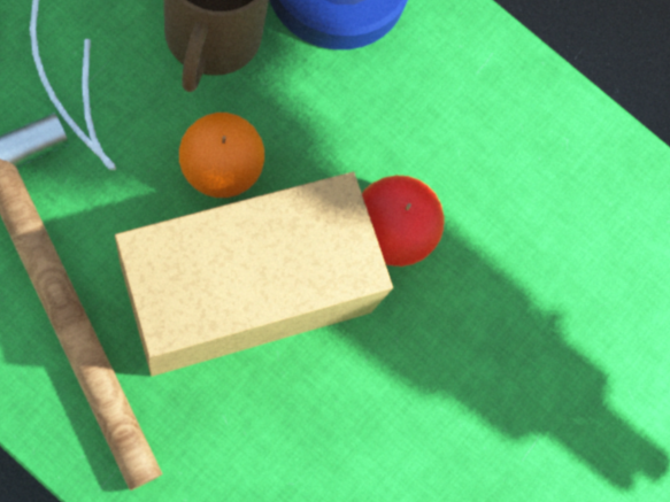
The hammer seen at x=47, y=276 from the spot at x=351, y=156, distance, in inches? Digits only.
9.9
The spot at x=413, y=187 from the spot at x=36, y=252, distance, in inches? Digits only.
10.9
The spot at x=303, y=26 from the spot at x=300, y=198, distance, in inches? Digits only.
6.8
